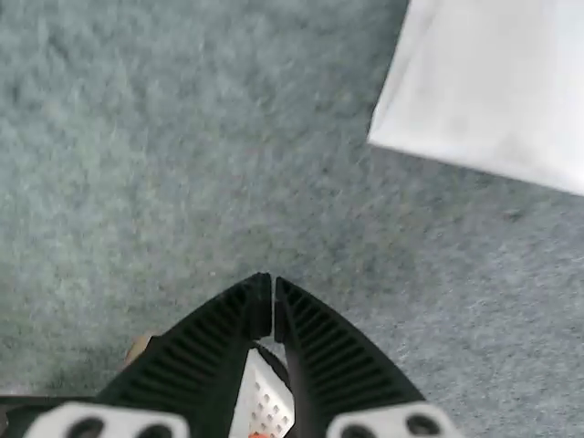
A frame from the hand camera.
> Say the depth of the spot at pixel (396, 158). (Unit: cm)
Roughly 21.0 cm from the viewpoint.
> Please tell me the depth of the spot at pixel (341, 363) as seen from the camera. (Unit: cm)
It's about 9.3 cm away.
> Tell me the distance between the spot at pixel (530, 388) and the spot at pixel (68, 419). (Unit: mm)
The distance is about 288 mm.
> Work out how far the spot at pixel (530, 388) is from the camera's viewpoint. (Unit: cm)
Looks like 27.1 cm.
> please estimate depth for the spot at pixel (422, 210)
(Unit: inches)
Maybe 8.7 in.
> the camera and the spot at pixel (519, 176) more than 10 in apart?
Nope.
